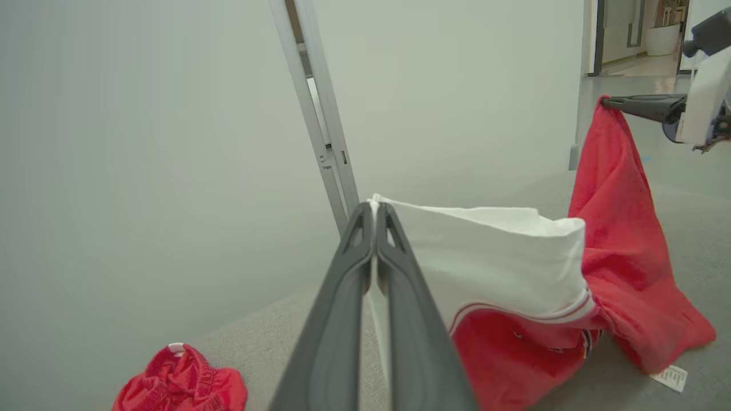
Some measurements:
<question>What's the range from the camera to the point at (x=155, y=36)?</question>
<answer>50.2 cm</answer>
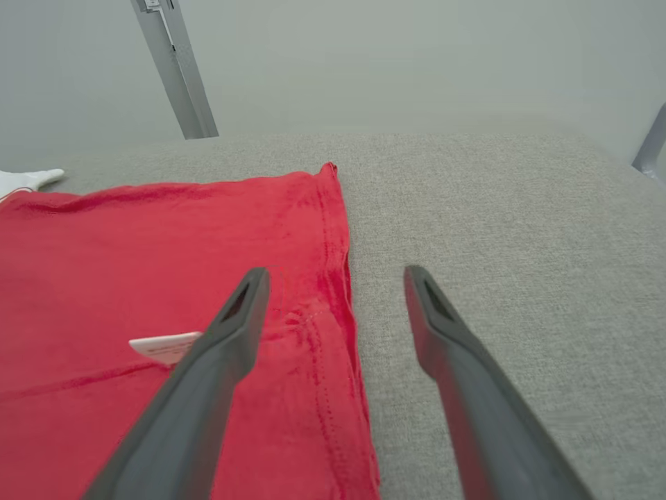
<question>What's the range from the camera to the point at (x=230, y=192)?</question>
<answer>27.7 cm</answer>
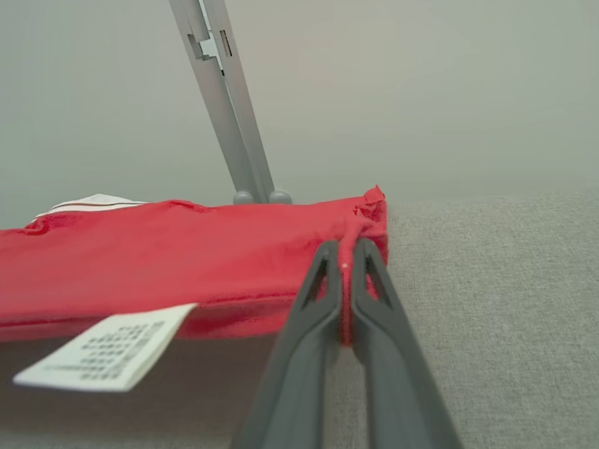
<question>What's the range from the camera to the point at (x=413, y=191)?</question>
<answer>65.1 cm</answer>
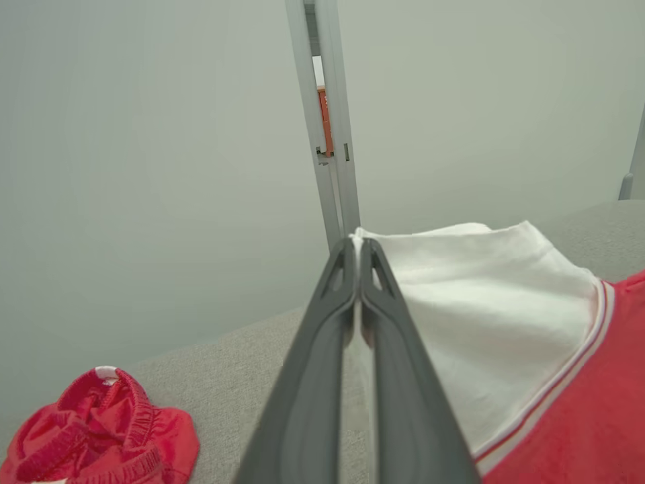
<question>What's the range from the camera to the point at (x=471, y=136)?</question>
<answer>71.7 cm</answer>
